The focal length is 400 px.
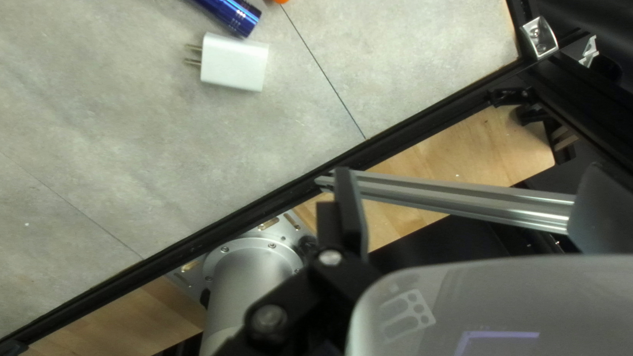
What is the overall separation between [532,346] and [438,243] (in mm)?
518

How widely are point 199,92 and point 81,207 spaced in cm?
19.4

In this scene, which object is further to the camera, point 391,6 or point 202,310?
point 202,310

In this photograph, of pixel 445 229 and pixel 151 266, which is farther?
pixel 445 229

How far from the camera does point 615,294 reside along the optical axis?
7.3 centimetres

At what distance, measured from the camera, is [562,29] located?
0.348 metres

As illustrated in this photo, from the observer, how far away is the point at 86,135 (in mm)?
383

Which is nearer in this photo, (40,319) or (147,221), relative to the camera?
(147,221)

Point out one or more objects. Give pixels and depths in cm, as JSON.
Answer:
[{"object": "blue flashlight", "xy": [211, 0], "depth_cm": 30.3}, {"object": "white charger", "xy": [234, 62], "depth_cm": 32.5}]

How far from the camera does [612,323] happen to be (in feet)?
0.223

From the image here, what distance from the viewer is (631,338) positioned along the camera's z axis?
0.215 feet

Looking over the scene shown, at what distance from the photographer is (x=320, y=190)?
1.369ft

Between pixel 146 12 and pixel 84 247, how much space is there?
287mm

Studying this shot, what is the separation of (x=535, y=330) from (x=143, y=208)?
433 millimetres

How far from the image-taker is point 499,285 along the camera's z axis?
0.077 metres

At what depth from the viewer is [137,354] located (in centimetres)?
59.0

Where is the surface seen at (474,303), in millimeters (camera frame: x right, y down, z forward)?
(29, 23, 73)

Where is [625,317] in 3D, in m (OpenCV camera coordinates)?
(0.054, 0.024, 0.069)
